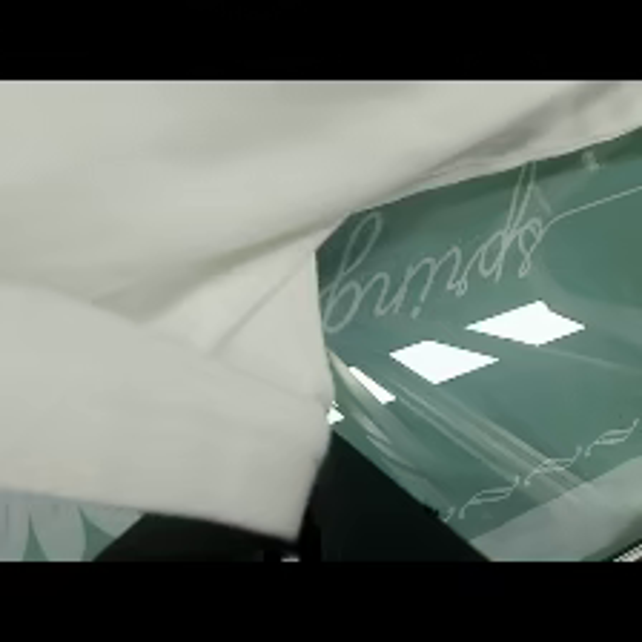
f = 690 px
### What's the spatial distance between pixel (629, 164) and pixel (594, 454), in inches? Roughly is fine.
The distance is about 5 in.

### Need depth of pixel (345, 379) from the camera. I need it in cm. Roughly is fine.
It's 24 cm away.

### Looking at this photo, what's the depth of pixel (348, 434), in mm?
Depth: 249 mm.

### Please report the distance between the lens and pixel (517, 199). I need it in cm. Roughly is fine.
I'd estimate 25 cm.

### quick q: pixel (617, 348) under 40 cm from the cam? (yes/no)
Yes.

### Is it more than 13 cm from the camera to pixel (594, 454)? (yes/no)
Yes.

